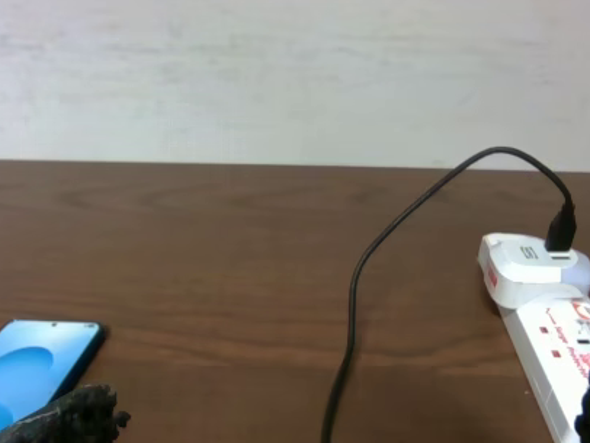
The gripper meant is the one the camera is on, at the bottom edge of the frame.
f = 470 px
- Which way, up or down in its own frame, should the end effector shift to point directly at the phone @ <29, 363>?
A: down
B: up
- A
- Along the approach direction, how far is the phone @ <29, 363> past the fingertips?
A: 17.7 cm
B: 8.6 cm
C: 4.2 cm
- A
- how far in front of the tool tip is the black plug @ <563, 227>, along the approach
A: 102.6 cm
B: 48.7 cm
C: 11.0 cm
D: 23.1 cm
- D
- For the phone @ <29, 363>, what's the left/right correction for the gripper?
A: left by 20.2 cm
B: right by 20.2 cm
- A
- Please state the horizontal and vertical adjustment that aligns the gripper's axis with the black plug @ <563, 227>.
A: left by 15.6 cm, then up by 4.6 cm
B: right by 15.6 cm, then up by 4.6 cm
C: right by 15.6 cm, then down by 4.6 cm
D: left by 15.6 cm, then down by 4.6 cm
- C
